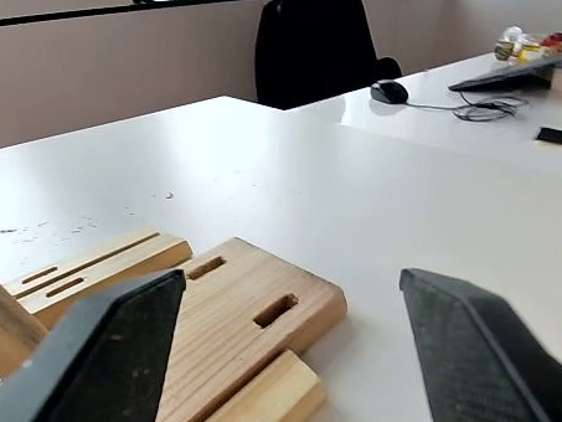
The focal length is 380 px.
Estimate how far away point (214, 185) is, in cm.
51.9
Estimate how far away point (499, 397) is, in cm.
6.1
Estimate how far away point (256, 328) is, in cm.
26.1
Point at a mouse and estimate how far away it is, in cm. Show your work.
Pixel: (391, 93)
Opposite edges: (371, 91), (406, 91)
Apparent size = 406 - 371 = 35 px
Actual size ≈ 7.8 cm
Distance from the camera = focal length * actual size / apparent size = 380 * 7.8 / 35 = 84.7 cm
